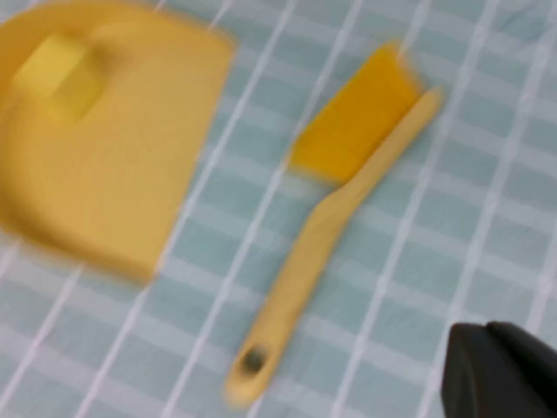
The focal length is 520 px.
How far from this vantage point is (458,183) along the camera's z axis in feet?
1.22

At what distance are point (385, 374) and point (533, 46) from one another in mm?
275

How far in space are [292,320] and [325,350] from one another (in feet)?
0.10

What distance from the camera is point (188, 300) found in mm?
342

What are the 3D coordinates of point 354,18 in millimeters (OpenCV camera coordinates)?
(66, -155, 415)

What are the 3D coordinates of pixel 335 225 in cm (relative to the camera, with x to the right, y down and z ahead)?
(4.1, 0.7, 33.6)

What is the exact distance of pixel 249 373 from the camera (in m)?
0.32

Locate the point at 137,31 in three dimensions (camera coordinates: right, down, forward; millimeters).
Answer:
(-99, -136, 391)

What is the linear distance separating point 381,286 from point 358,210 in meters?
0.06

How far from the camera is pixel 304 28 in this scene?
1.343 ft

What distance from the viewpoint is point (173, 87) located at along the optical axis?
0.39 metres

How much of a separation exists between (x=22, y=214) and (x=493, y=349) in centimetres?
33.0

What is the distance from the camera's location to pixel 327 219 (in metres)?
0.34

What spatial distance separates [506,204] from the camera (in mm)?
368

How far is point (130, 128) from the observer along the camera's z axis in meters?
0.38

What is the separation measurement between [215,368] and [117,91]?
207 millimetres

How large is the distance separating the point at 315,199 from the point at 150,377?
15.9 cm

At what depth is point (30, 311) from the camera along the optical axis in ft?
1.11
